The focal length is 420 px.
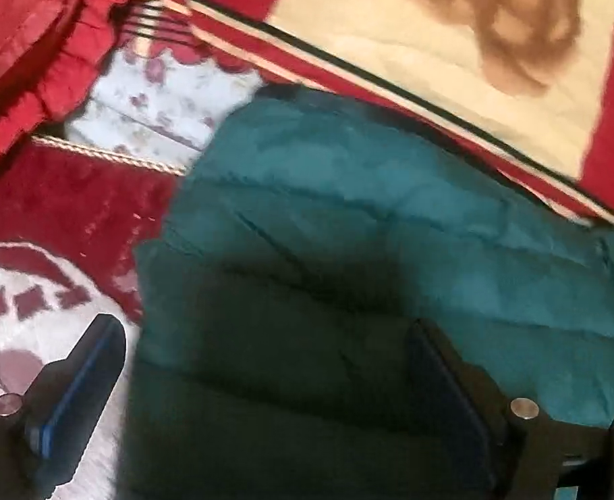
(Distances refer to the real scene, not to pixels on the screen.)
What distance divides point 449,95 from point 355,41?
0.254 ft

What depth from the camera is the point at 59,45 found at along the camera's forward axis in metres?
0.24

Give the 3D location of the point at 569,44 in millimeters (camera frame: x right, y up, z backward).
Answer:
(215, 156, -254)

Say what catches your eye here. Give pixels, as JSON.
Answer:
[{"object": "green quilted jacket", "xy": [438, 317]}]

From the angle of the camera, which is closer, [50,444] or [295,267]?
[50,444]

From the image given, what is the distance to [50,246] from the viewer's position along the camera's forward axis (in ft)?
0.80

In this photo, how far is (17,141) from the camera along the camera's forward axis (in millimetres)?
261

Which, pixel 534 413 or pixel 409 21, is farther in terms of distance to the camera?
pixel 409 21

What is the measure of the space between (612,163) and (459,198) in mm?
234

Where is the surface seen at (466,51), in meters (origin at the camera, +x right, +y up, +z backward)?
(0.119, 0.139, -0.262)

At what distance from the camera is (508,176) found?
0.971 ft

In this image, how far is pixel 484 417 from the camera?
0.07 metres

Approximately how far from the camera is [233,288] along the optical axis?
15.0 centimetres

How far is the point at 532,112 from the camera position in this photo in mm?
272

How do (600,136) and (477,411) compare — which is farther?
(600,136)

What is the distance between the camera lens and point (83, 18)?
241 millimetres

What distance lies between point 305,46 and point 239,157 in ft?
0.45

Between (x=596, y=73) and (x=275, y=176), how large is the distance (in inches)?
11.52
